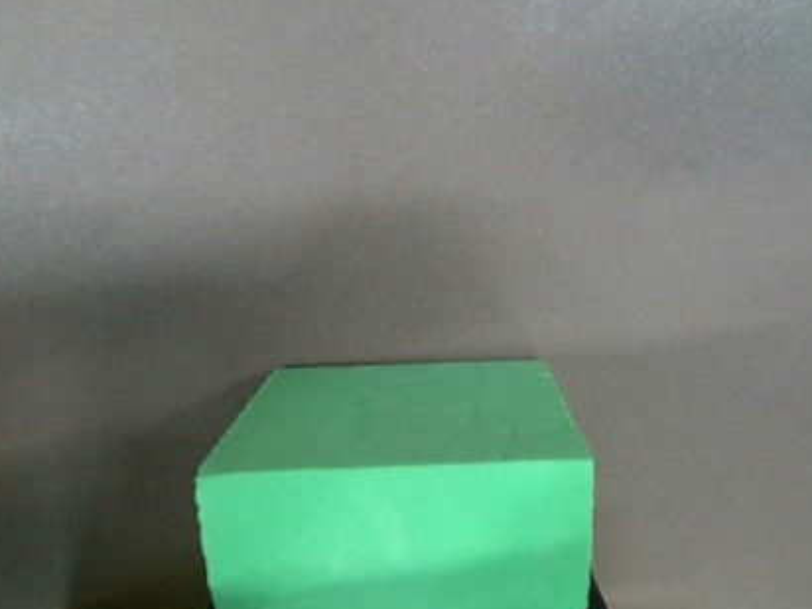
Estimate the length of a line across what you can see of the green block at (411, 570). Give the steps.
Physical size ~ 5.9 cm
Edge pixels: (207, 570), (588, 570)
Size in pixels = 588 - 207 = 381 px
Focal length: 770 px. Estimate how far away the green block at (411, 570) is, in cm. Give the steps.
Distance = focal length * physical size / size in pixels = 770 * 5.9 / 381 = 11.9 cm
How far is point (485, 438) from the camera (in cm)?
12.4
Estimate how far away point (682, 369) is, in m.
0.174
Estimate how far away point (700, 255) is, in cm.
16.8
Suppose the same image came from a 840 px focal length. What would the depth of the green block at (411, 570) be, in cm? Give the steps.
Distance = focal length * physical size / size in pixels = 840 * 5.9 / 381 = 13.0 cm
